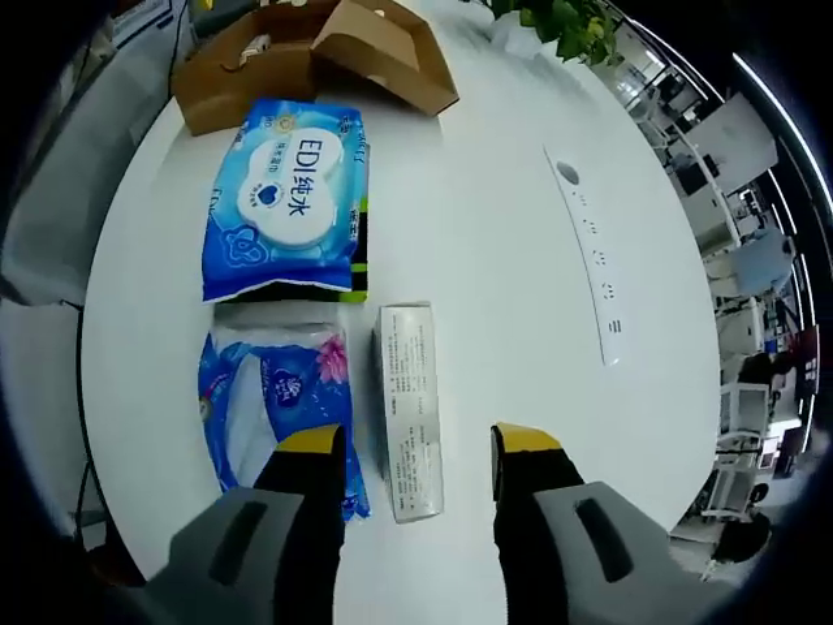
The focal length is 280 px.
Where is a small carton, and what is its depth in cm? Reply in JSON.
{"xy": [406, 324], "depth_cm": 14.0}
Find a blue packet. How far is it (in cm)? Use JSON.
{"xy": [290, 185], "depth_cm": 16.5}
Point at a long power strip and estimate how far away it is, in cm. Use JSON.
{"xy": [600, 266], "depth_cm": 27.9}
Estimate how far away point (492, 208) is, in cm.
25.2
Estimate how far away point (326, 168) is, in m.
0.177
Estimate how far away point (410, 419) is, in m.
0.128
